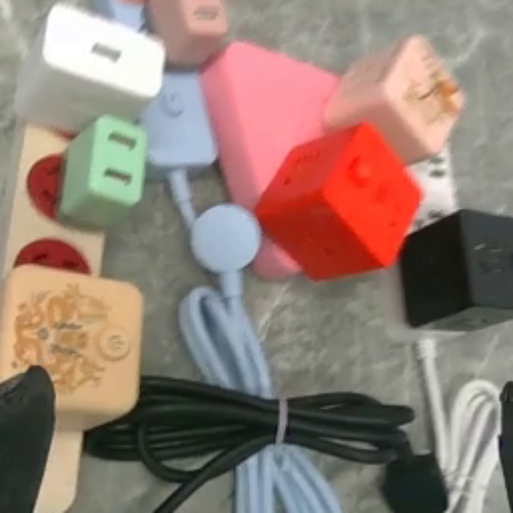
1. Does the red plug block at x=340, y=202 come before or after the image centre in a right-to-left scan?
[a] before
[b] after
a
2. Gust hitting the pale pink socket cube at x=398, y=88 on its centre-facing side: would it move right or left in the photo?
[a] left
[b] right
b
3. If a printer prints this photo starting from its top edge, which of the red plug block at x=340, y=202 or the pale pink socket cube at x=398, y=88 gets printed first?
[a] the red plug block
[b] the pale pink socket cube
b
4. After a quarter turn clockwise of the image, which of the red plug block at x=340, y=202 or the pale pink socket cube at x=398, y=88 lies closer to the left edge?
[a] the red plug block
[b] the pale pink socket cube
a
